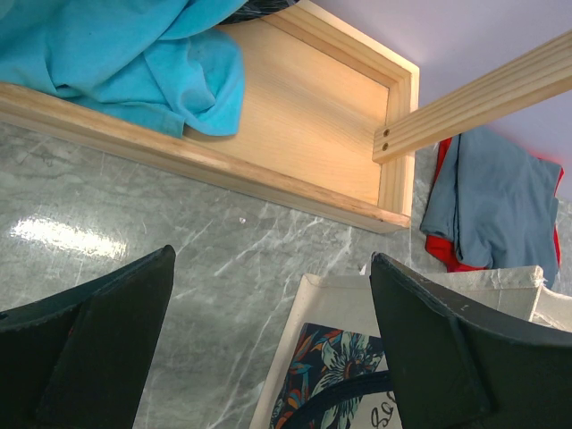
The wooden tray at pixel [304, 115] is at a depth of 44.0 cm.
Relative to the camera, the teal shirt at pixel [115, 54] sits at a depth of 29.2 cm.
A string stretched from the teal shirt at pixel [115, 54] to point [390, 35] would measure 34.2 cm.
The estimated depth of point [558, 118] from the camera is 53.1 cm.
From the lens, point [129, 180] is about 33.8 cm away.
